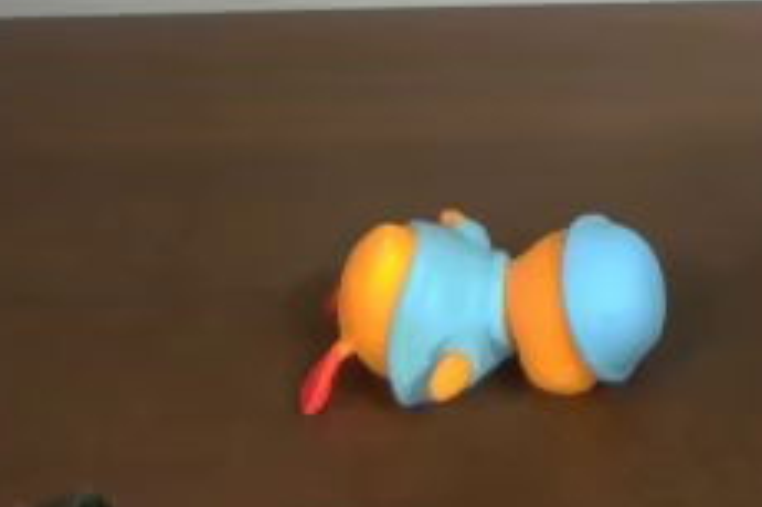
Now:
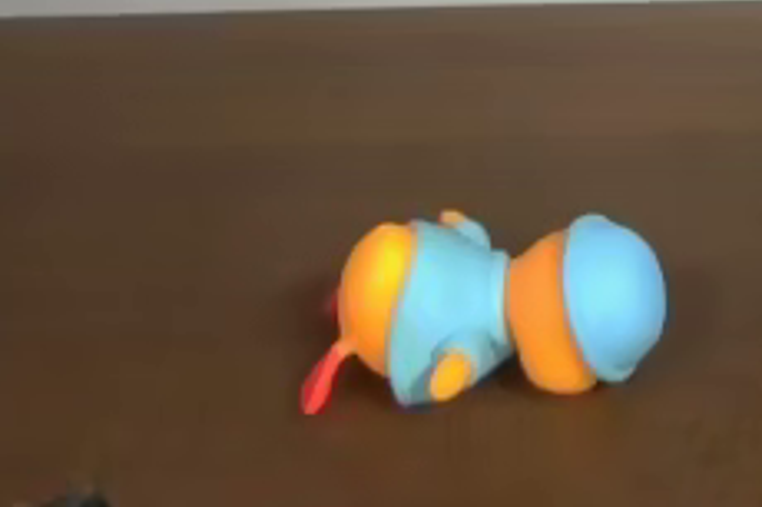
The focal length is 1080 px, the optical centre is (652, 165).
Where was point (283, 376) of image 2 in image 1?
[283, 376]
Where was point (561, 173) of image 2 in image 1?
[564, 172]
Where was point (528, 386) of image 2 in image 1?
[529, 385]
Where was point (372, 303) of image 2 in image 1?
[372, 303]
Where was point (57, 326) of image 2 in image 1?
[57, 327]
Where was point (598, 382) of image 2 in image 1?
[598, 382]
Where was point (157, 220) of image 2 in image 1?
[157, 221]
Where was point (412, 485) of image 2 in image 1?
[413, 485]
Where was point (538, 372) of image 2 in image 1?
[538, 372]
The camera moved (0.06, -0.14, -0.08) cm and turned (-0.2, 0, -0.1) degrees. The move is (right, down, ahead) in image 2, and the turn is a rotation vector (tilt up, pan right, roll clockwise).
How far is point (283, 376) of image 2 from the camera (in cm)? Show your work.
Same point in image 1: (283, 376)
Lens distortion: small
With the camera's turn undone = (283, 376) rotated by (0.2, 0, 0.1) degrees = (283, 371)
Shift in y = 371 - 376 = -5 px, too small to triangulate
Depth ~ 35.7 cm
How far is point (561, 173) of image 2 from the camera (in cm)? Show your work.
Same point in image 1: (564, 172)
Lens distortion: small
With the camera's turn undone = (564, 172) rotated by (0.2, 0, 0.1) degrees = (564, 168)
Shift in y = 168 - 173 = -5 px, too small to triangulate
Depth ~ 46.8 cm
